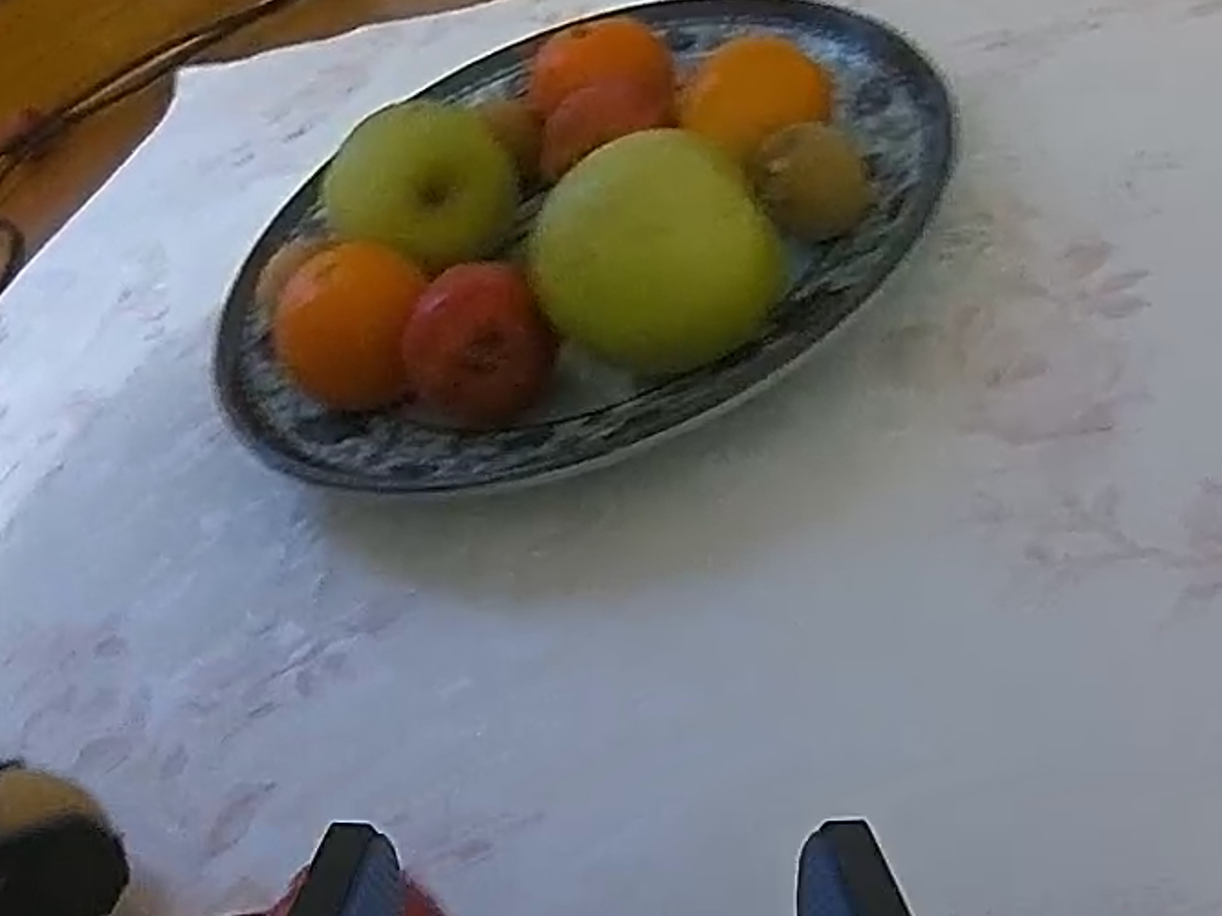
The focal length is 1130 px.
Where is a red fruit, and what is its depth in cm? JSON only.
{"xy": [475, 343], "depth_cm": 19.9}
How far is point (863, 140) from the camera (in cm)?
23.4
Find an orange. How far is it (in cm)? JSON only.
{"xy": [343, 310], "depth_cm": 21.8}
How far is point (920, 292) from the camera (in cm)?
20.9
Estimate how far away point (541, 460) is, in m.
0.201
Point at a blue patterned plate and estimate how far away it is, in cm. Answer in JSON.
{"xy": [893, 96], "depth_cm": 23.0}
